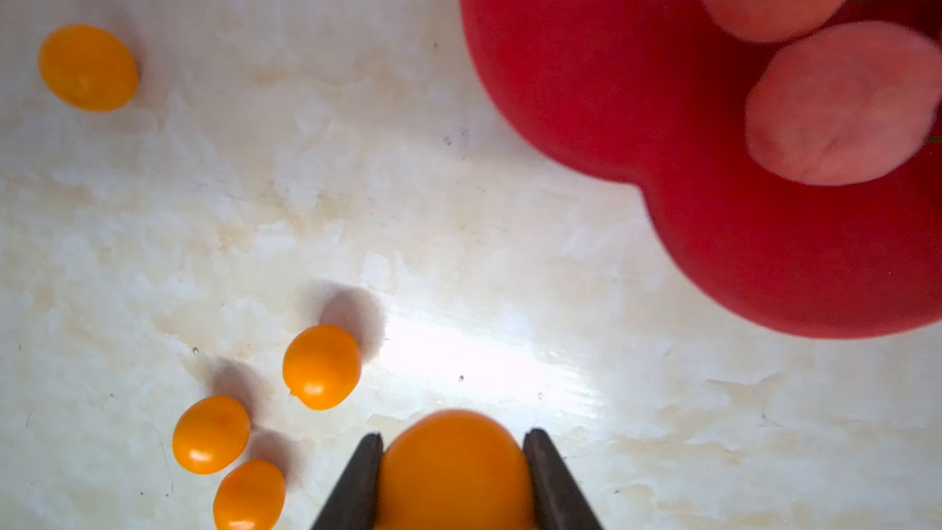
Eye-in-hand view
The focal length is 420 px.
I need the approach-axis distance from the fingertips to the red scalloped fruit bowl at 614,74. 2.8 inches
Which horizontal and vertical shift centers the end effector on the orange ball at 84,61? left by 5.7 inches, then up by 2.5 inches
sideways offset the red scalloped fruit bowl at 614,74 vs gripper right by 2.0 inches
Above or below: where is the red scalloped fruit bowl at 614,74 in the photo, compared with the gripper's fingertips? above
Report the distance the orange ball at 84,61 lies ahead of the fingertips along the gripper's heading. 4.5 inches
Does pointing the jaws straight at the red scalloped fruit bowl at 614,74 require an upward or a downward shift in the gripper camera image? up
